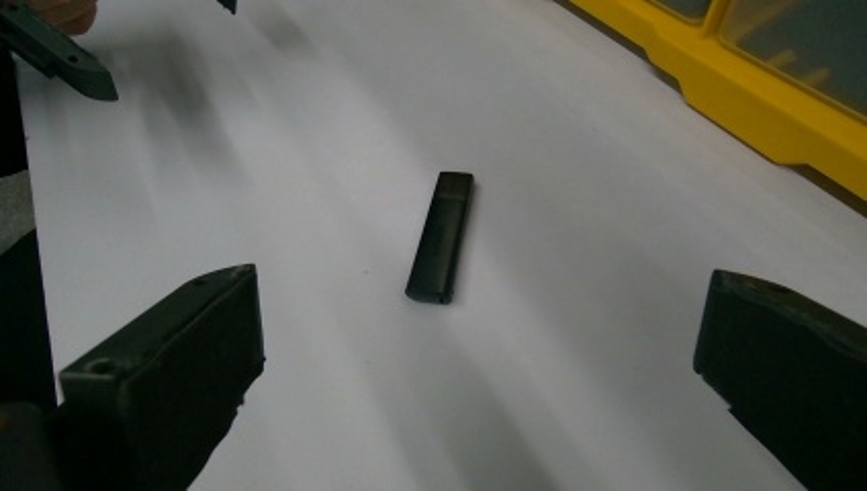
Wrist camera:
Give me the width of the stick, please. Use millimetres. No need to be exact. 16 millimeters
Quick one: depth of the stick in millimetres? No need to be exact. 185 millimeters
